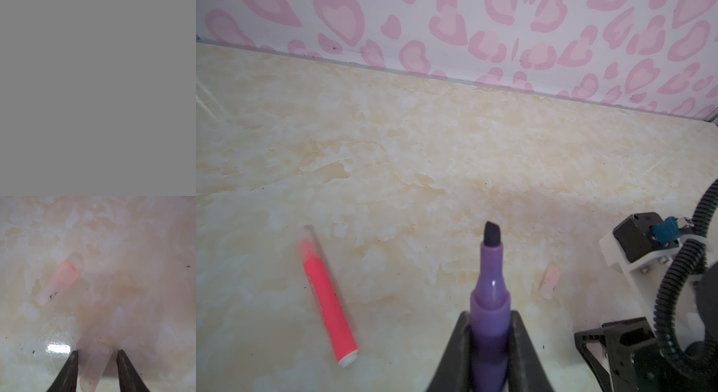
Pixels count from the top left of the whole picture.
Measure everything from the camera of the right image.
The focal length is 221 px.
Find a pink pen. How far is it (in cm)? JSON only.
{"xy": [327, 300], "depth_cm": 20.4}
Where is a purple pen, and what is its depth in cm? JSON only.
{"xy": [490, 300], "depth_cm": 6.9}
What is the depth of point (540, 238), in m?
0.298
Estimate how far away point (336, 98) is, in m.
0.348
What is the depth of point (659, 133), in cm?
49.9
